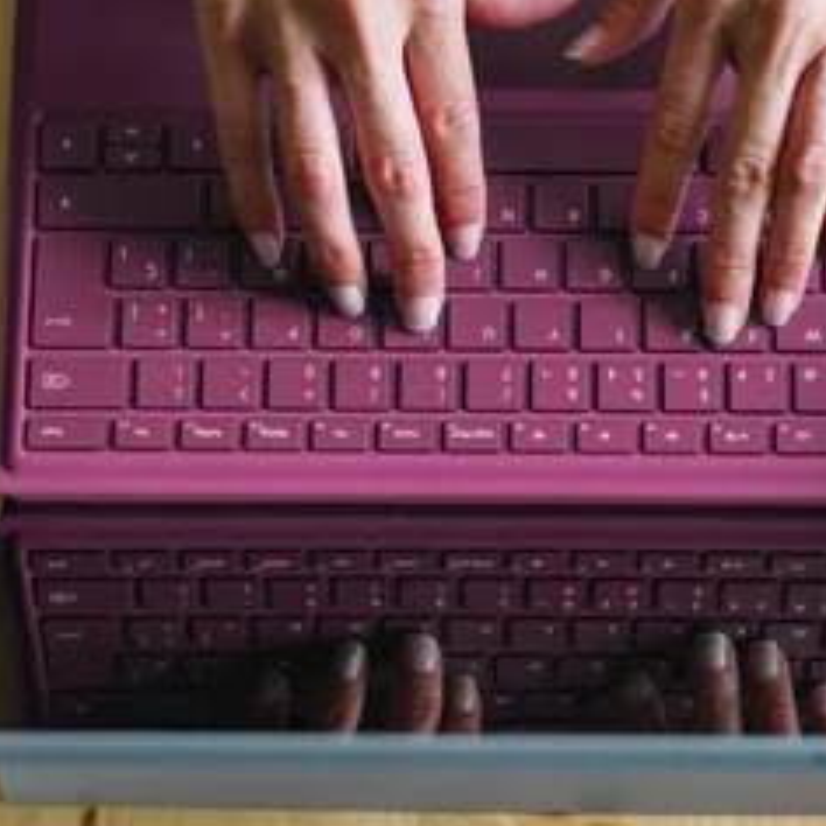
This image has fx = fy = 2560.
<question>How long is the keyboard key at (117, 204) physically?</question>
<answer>around 4.5 cm</answer>
